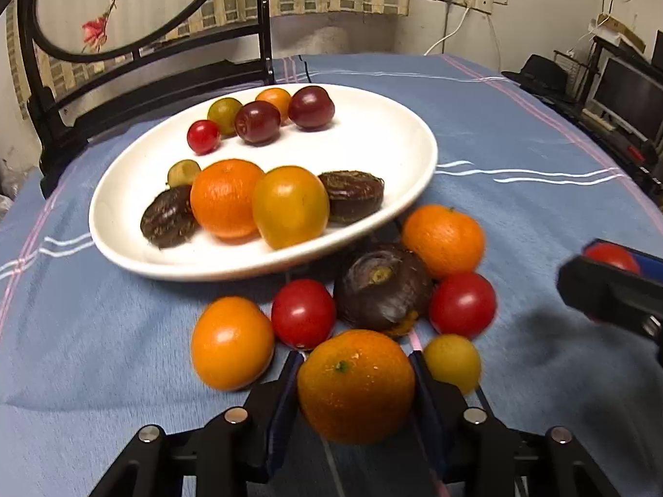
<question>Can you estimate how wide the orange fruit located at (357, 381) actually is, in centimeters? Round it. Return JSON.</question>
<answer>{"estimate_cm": 4}</answer>
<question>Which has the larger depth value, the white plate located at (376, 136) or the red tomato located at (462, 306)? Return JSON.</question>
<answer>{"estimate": "white plate"}</answer>
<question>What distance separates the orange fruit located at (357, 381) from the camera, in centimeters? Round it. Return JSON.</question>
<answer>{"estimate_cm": 9}</answer>
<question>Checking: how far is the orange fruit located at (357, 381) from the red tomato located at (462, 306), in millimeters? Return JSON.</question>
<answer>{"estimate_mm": 55}</answer>
